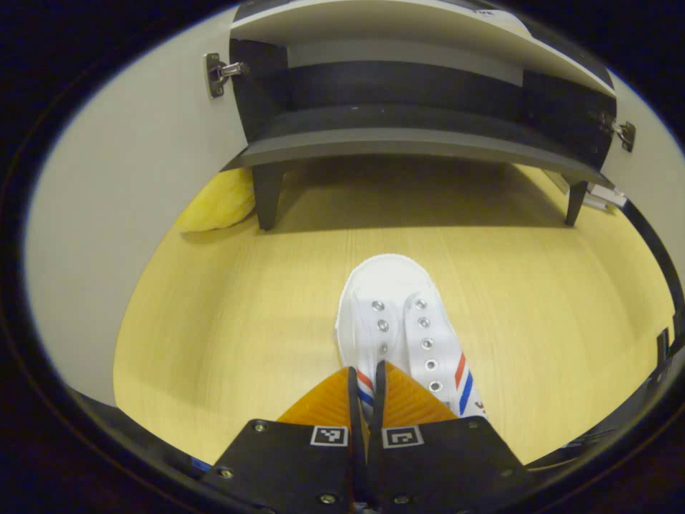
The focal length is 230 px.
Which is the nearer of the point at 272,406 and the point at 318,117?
the point at 272,406

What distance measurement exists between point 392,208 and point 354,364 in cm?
22.5

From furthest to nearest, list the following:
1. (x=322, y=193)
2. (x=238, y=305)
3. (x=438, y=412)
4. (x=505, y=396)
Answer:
1. (x=322, y=193)
2. (x=238, y=305)
3. (x=505, y=396)
4. (x=438, y=412)

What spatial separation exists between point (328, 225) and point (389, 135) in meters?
0.147

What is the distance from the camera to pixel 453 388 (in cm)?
10.2

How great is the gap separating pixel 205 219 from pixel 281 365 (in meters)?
0.232

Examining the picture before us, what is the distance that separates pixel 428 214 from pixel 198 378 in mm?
348

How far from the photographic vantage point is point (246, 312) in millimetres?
223

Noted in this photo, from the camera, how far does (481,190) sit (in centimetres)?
28.7

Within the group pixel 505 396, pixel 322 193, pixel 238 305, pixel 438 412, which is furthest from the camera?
pixel 322 193

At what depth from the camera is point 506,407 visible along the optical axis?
113mm

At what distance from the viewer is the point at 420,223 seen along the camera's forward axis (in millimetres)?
262

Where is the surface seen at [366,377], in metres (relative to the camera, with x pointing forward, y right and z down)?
(0.115, 0.012, 0.079)

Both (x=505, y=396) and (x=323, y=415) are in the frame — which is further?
(x=505, y=396)

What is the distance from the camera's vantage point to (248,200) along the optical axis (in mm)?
281

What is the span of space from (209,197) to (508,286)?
363 mm

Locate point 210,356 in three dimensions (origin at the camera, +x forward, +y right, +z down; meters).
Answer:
(0.193, -0.144, 0.117)

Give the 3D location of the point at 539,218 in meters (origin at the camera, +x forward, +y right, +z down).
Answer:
(0.238, 0.284, -0.066)

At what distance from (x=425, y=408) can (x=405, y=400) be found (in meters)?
0.012

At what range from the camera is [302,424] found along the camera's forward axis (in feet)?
0.229

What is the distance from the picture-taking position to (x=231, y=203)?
269mm

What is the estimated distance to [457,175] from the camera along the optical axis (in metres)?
0.318
